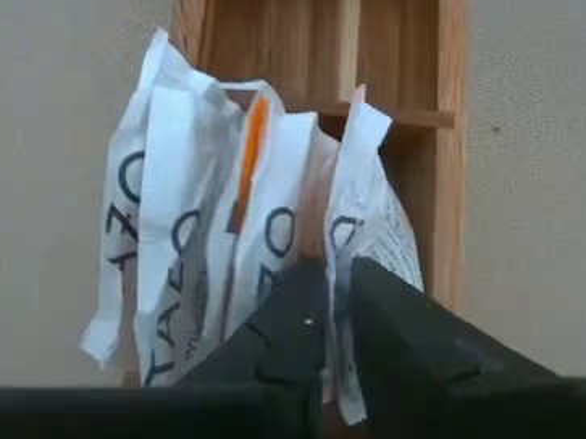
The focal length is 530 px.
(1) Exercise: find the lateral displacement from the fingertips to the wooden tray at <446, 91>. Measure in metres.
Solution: 0.029 right
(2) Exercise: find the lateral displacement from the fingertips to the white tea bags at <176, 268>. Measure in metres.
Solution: 0.032 left
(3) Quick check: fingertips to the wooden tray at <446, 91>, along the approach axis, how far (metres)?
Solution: 0.041
